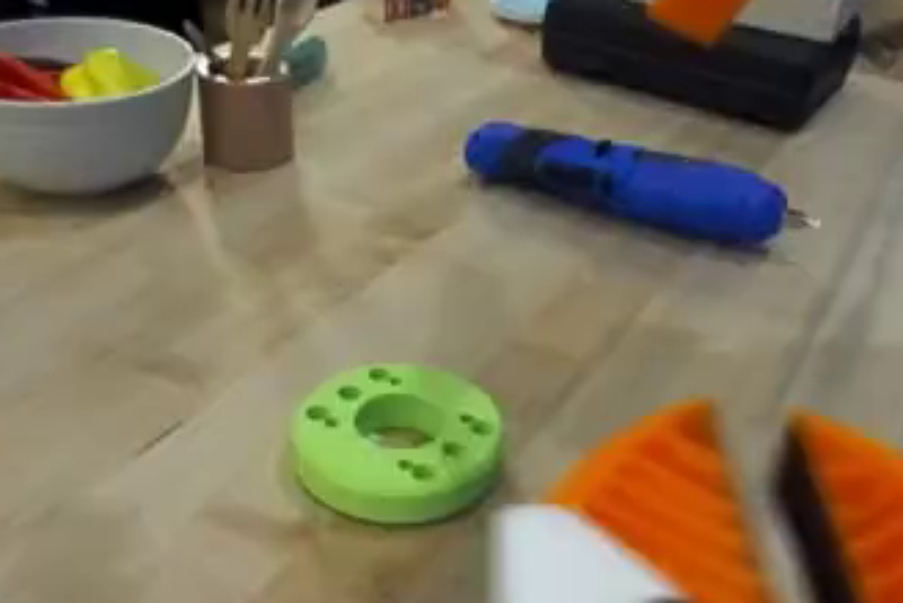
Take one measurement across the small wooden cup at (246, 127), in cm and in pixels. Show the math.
True size ≈ 5.5 cm
Edges: (243, 81), (249, 169)
Apparent size = √((249 - 243)² + (169 - 81)²) = 88 px
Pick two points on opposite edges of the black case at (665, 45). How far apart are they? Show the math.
True size ≈ 24.7 cm
Edges: (546, 23), (844, 79)
Apparent size = √((844 - 546)² + (79 - 23)²) = 303 px
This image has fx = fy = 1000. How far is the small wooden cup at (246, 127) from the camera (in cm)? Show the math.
Depth = focal length × true size / apparent size = 1000 × 5.5 / 88 = 62.5 cm
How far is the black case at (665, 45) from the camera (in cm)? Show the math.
Depth = focal length × true size / apparent size = 1000 × 24.7 / 303 = 81.5 cm
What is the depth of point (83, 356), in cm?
47.4
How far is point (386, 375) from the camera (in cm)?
45.0
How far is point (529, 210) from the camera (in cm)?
63.7
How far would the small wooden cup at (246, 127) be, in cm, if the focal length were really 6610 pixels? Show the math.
Depth = focal length × true size / apparent size = 6610 × 5.5 / 88 = 413.1 cm
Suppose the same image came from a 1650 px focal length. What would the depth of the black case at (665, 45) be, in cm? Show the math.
Depth = focal length × true size / apparent size = 1650 × 24.7 / 303 = 134.5 cm
